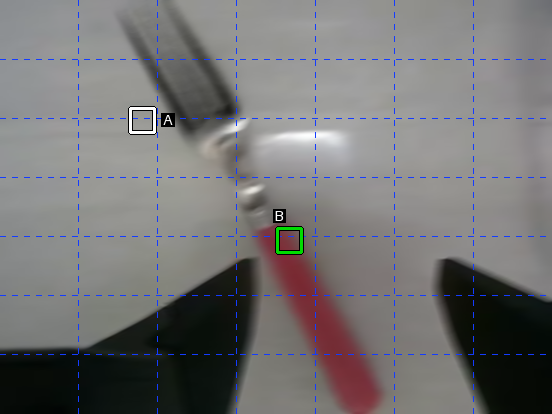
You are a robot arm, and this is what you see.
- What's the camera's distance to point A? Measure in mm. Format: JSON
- {"estimate_mm": 186}
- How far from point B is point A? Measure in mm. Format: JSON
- {"estimate_mm": 92}
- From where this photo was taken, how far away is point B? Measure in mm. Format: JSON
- {"estimate_mm": 184}
